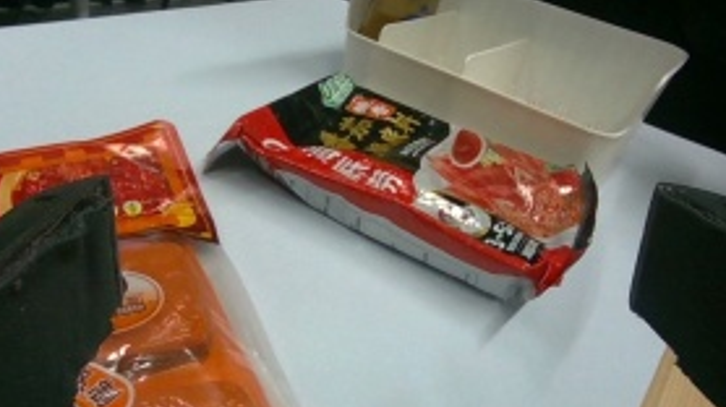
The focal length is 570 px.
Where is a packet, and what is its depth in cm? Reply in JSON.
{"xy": [487, 212], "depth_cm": 29.4}
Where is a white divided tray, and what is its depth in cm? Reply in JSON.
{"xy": [518, 69], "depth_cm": 48.7}
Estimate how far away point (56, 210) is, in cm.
7.7
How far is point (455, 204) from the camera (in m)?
0.295
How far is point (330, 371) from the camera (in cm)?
22.7
